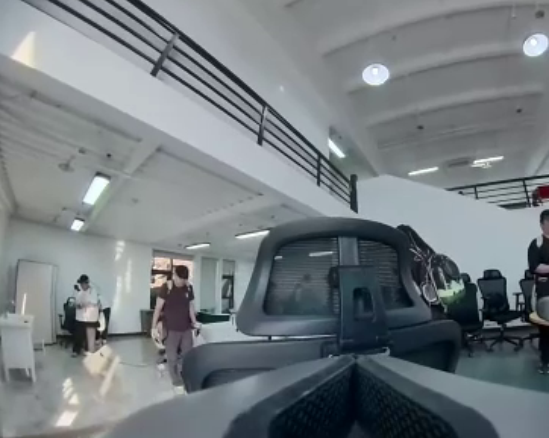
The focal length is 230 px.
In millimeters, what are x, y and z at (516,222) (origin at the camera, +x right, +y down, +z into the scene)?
(4136, -72, 2534)

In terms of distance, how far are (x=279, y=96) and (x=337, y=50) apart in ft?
6.837

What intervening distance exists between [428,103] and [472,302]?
5.163 meters

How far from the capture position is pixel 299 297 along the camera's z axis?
34.8 cm

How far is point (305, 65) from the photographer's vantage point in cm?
394.2

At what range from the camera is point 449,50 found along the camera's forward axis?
11.040ft

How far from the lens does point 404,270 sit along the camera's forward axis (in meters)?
0.373

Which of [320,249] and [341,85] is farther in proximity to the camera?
[341,85]

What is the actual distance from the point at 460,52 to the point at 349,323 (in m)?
6.080

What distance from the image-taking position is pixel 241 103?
2963mm

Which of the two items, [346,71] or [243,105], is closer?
[243,105]

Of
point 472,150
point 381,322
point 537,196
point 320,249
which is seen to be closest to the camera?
point 381,322

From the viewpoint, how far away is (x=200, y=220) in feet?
15.362

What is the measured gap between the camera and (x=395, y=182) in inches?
173.81

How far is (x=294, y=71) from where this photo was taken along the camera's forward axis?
3724 millimetres

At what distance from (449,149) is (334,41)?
519.7 centimetres

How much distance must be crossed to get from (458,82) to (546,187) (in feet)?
11.564

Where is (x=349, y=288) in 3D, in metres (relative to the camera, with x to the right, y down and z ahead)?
(0.099, 0.096, 0.290)

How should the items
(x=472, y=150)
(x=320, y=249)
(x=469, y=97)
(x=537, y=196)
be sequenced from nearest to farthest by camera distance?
(x=320, y=249) < (x=537, y=196) < (x=469, y=97) < (x=472, y=150)

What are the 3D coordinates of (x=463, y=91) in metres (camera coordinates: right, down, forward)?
(4.374, -3.444, 4.076)

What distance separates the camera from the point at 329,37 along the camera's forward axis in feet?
13.000

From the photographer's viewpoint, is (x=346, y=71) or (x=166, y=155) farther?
(x=346, y=71)

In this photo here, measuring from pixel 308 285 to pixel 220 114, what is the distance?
274.0 centimetres
